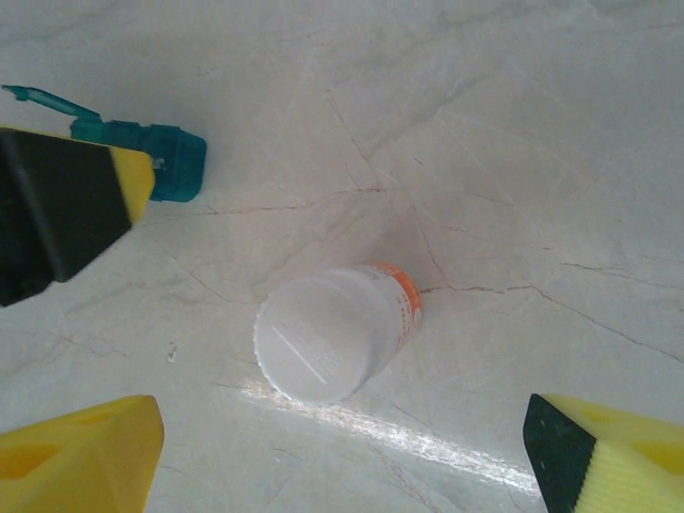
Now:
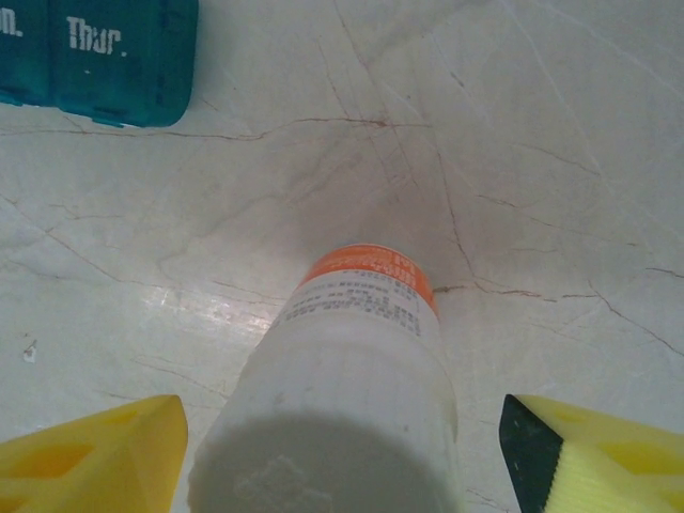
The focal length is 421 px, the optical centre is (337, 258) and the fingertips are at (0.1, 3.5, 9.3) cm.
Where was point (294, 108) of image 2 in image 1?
[328, 187]
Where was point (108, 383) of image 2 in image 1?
[216, 375]
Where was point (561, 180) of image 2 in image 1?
[490, 211]
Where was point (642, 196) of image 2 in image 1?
[544, 215]
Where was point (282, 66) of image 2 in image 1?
[321, 165]
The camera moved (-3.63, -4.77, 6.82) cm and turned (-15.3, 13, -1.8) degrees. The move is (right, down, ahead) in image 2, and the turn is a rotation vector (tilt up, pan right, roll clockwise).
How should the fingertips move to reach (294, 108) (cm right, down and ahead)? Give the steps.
In image 1: (328, 187)
Lens distortion: small
Corrected for the turn = (328, 187) rotated by (15.3, -13, 1.8) degrees = (229, 56)
Parallax in x = 229 − 294 = -65 px
Pixels from centre = 229 − 337 = -108 px
Depth = (focal length × move right − pixels from centre × move ahead) ÷ parallax = (421 × (-3.63) − (-108) × 6.82) ÷ (-65) = (-1528.23 − (-736.56)) ÷ (-65) = -791.67 ÷ (-65) = 12.2 cm
Right of the camera = (x − centre x) × depth ÷ focal length = (294 − 337) × 12.2 ÷ 421 = -1.2 cm
Down from the camera = (y − centre y) × depth ÷ focal length = (108 − 258) × 12.2 ÷ 421 = -4.3 cm
Offset = (right, down, depth) − fingertips = (-1.2, -4.3, 12.2) − (0.1, 3.5, 9.3) = (-1.3, -7.8, 2.9) cm
Is that point where the fingertips would close? no
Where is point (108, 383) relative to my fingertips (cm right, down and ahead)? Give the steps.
In image 1: (216, 375)
Lens distortion: small
Corrected for the turn = (216, 375) rotated by (15.3, -13, 1.8) degrees = (108, 259)
Parallax in y = 259 − 383 = -124 px
Pixels from centre = 259 − 258 = 1 px
Depth = (focal length × move down − pixels from centre × move ahead) ÷ parallax = (421 × (-4.77) − 1 × 6.82) ÷ (-124) = (-2008.17 − 6.82) ÷ (-124) = -2014.99 ÷ (-124) = 16.2 cm
Right of the camera = (x − centre x) × depth ÷ focal length = (108 − 337) × 16.2 ÷ 421 = -8.8 cm
Down from the camera = (y − centre y) × depth ÷ focal length = (383 − 258) × 16.2 ÷ 421 = 4.8 cm
Offset = (right, down, depth) − fingertips = (-8.8, 4.8, 16.2) − (0.1, 3.5, 9.3) = (-8.9, 1.3, 6.9) cm
Is that point where the fingertips would close? no
